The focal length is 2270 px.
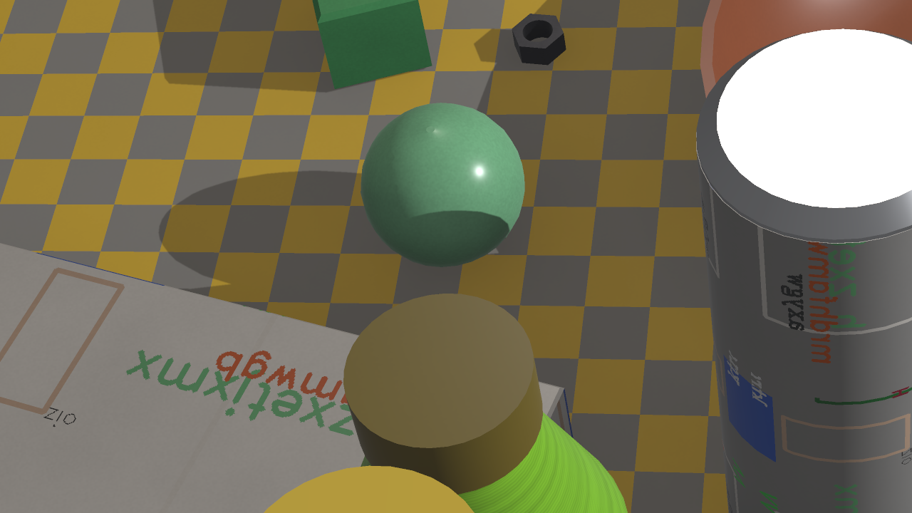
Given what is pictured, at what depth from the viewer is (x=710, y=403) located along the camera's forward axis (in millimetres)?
545

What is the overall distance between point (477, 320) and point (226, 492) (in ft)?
0.562

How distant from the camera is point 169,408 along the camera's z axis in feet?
1.745

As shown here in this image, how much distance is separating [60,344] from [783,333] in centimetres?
19.8

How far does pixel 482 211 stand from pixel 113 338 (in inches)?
3.74

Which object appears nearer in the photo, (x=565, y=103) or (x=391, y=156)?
(x=391, y=156)

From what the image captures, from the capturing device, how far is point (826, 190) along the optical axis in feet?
1.336

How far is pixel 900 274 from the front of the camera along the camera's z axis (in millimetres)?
414

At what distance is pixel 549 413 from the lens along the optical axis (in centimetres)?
51.6

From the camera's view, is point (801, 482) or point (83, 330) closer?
point (801, 482)

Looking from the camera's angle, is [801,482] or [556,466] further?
[801,482]

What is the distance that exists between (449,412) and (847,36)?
13.0cm

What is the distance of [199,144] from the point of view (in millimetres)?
625

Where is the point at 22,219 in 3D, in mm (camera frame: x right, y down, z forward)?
(-118, -10, 616)

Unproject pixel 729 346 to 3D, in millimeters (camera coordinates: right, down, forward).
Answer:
(54, 18, 452)

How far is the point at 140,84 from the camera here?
2.110 ft

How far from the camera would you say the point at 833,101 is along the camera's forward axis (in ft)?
1.380
